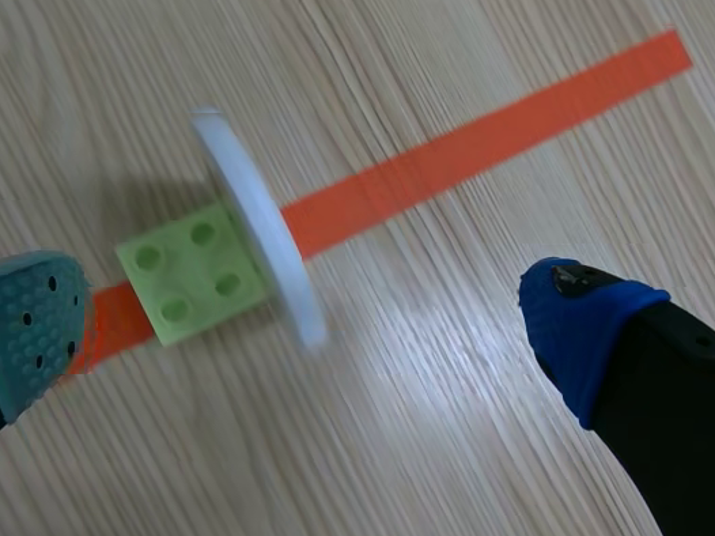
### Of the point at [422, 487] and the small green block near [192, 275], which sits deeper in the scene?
point at [422, 487]

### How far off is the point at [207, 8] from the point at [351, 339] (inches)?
5.1

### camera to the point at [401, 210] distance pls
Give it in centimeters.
19.5

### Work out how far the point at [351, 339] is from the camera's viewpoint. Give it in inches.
7.2

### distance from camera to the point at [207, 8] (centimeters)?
18.8

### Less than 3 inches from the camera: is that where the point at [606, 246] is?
no

